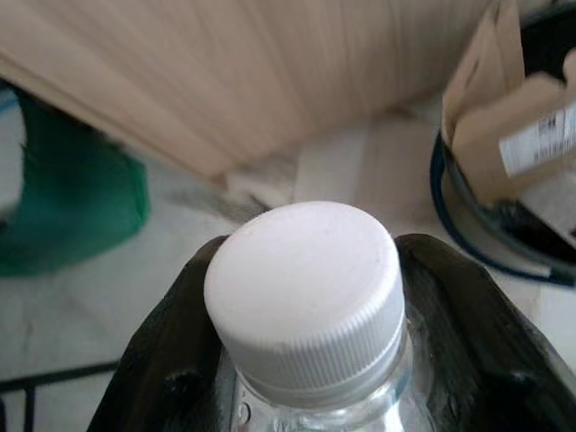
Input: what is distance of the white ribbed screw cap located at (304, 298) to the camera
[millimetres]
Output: 61 mm from the camera.
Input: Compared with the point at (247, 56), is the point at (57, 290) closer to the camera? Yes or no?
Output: No.
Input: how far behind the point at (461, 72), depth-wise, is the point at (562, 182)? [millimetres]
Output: By about 133 mm.
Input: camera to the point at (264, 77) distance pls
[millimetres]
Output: It's about 490 mm away.
